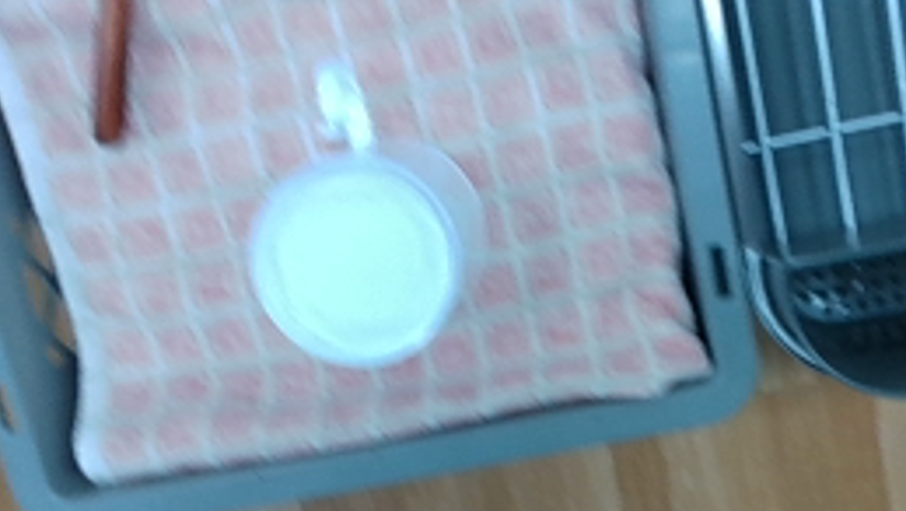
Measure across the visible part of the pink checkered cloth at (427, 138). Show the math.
Real span ≈ 24.6 cm
Edge pixels: (37, 205), (651, 101)
Span in the image = √((651 − 37)² + (205 − 101)²) = 623 px
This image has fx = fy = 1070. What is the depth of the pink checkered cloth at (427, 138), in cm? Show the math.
Distance from the camera = focal length × real span / span in the image = 1070 × 24.6 / 623 = 42.3 cm
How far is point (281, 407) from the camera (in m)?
0.427
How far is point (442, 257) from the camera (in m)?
0.343
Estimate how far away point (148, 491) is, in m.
0.423
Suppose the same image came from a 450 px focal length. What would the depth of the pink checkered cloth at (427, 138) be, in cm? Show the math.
Distance from the camera = focal length × real span / span in the image = 450 × 24.6 / 623 = 17.8 cm
